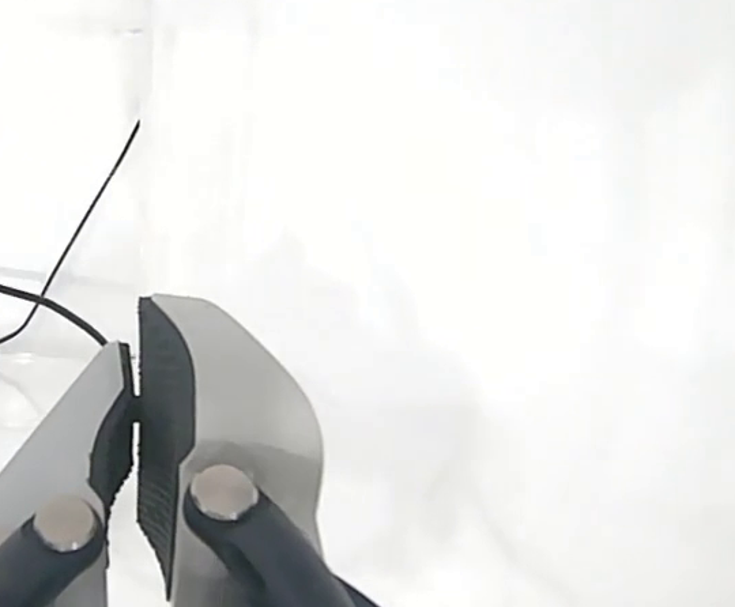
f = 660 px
In this photo, of the spot at pixel (671, 0) and the spot at pixel (551, 577), the more distant one is the spot at pixel (551, 577).
In camera coordinates, the spot at pixel (22, 546) has a depth of 7.2 centimetres.
Along the camera's viewing axis, the spot at pixel (705, 387) is 20.9 centimetres out.
